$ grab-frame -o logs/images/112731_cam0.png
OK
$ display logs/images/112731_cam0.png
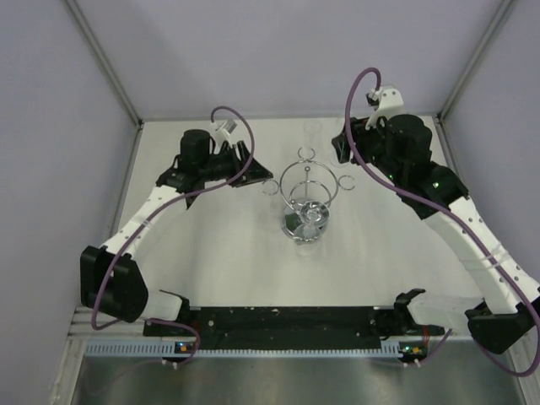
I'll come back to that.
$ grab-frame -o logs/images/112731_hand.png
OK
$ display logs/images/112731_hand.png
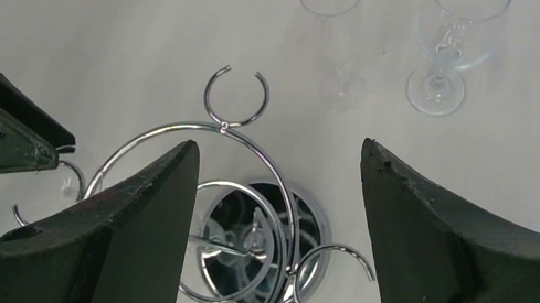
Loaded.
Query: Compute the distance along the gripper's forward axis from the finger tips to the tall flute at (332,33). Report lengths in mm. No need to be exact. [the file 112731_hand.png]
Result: 207 mm
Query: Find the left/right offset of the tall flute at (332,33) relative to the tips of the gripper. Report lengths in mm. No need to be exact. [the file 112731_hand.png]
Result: 41 mm right
